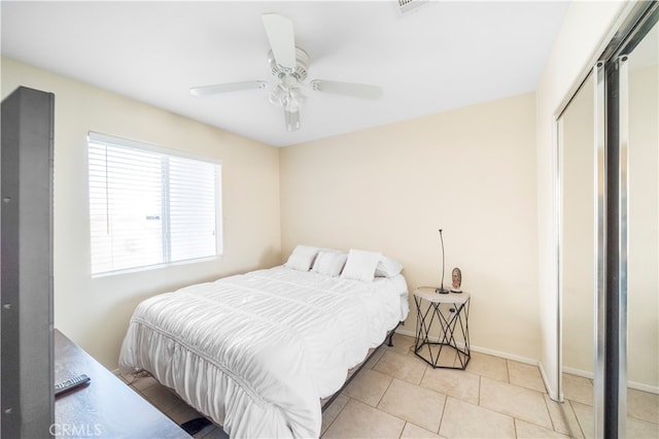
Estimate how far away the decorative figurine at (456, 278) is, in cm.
248.6
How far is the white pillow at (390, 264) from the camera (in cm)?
266.8
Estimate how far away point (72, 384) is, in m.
0.969
